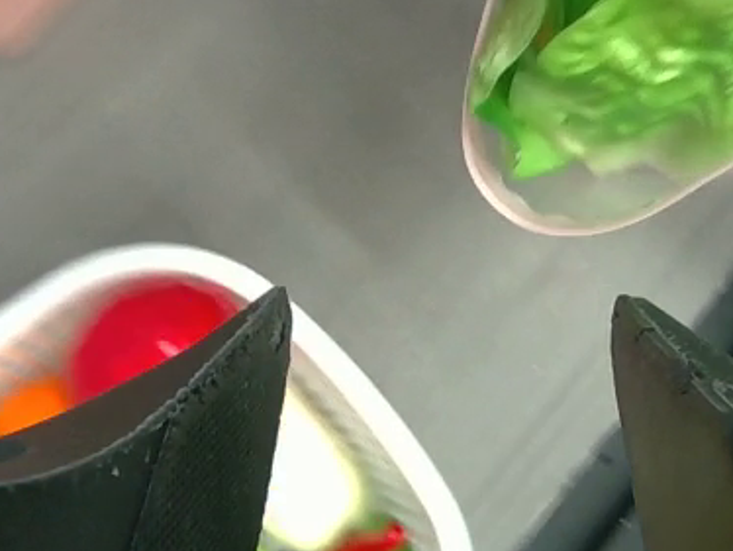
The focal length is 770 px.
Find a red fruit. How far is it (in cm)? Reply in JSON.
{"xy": [153, 320], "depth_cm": 30.6}
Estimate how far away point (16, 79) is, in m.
0.397
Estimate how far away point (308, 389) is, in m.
0.362
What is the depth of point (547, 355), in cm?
45.1
